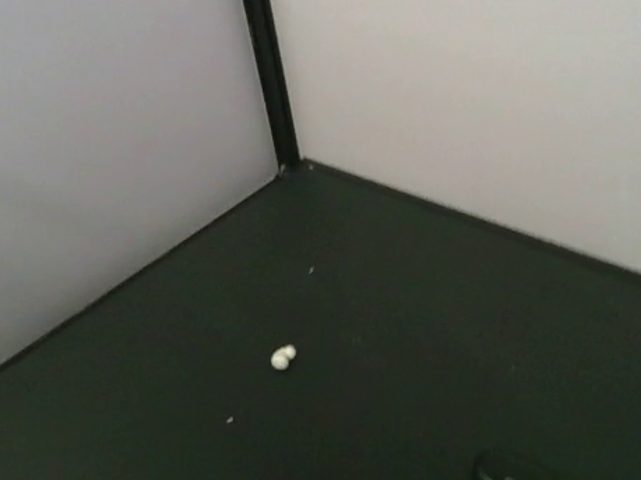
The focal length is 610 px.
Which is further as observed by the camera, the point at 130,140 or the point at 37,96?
the point at 130,140

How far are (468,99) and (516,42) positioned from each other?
9.7 cm

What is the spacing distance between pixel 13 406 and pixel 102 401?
0.104 meters

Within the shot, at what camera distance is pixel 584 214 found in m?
0.694

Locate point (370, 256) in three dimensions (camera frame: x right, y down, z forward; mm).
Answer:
(62, 19, 764)

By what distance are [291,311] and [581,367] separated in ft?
1.009

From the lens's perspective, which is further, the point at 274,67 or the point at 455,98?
the point at 274,67

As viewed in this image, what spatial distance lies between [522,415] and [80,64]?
619mm

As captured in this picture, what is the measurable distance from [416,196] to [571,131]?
25.7cm

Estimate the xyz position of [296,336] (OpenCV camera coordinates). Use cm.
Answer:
(-2.7, 10.6, 67.1)

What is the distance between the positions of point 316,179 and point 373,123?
132 mm

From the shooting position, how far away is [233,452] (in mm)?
566

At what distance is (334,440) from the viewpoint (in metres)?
0.563

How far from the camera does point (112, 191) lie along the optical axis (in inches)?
31.48

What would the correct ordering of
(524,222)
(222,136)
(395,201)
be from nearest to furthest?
1. (524,222)
2. (395,201)
3. (222,136)

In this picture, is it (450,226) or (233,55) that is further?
(233,55)

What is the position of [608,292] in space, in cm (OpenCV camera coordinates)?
(30.8, 5.5, 66.1)

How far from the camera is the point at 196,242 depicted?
2.757 feet

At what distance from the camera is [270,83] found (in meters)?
0.926

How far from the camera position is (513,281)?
69.3 cm

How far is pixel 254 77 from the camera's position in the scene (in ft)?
3.011

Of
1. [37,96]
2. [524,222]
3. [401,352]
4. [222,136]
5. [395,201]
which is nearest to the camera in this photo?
[401,352]

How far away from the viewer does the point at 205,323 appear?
0.710 m
